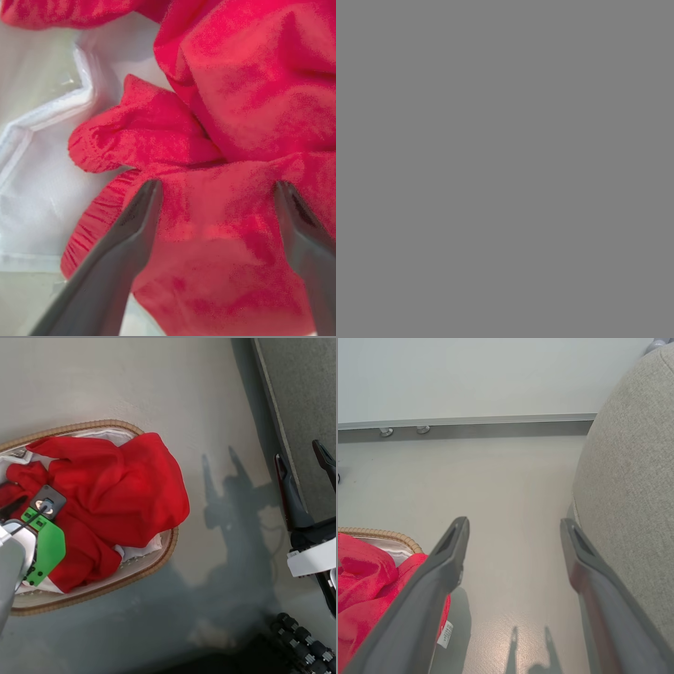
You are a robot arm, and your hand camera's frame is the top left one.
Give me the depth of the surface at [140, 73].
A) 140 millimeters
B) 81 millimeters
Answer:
A
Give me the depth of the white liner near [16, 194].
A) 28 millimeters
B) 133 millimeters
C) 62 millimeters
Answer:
B
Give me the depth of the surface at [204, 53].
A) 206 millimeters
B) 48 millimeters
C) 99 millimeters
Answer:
C
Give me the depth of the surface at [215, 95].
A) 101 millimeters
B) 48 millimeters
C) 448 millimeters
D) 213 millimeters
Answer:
A
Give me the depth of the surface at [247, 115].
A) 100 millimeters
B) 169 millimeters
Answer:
A
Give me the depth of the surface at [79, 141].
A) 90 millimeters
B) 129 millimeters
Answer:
B
